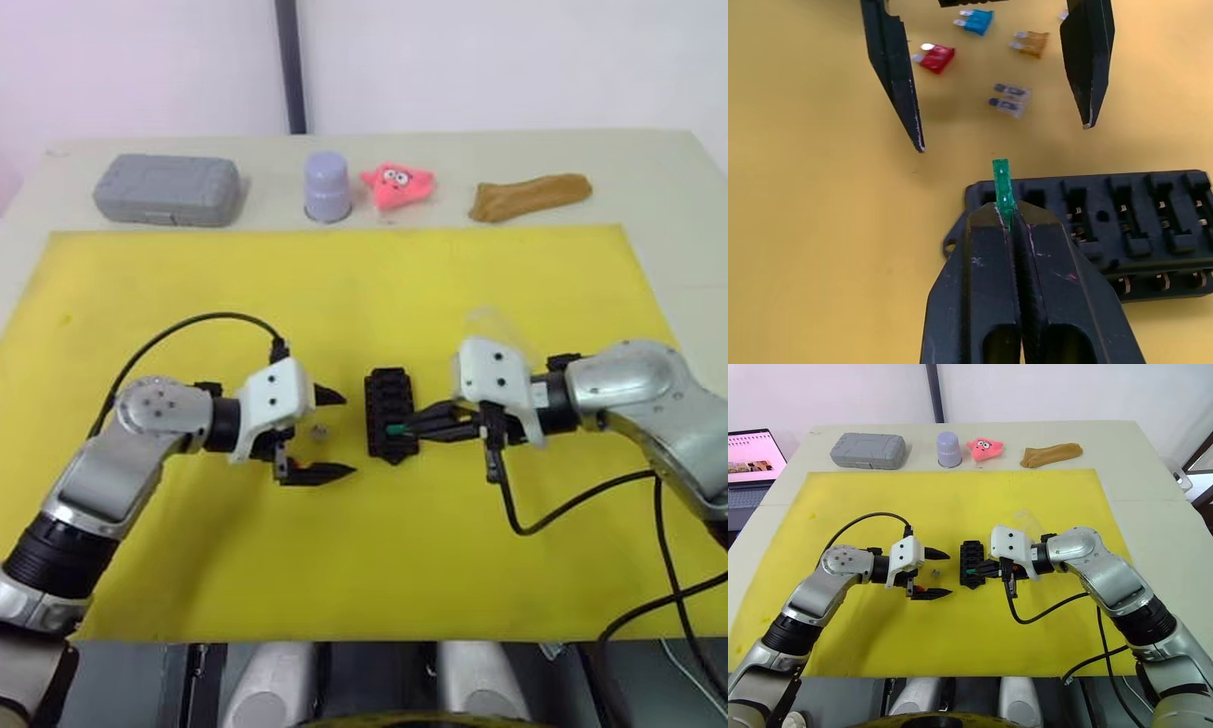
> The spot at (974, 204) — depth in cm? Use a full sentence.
The camera is separated from the spot at (974, 204) by 13.8 cm.
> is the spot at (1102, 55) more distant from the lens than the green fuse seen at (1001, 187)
Yes
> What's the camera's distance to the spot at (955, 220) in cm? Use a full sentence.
The camera sees the spot at (955, 220) at a depth of 15.7 cm.
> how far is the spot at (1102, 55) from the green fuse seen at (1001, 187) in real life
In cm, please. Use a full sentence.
The distance of the green fuse seen at (1001, 187) from the spot at (1102, 55) is about 8.0 cm.
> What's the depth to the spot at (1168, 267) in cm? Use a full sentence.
The distance between the lens and the spot at (1168, 267) is 12.6 cm.
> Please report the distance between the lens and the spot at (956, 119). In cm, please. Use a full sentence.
From where the picture was taken, the spot at (956, 119) is about 18.4 cm away.
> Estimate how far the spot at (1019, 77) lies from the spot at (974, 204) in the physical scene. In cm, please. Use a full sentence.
The spot at (974, 204) and the spot at (1019, 77) are 9.3 cm apart.
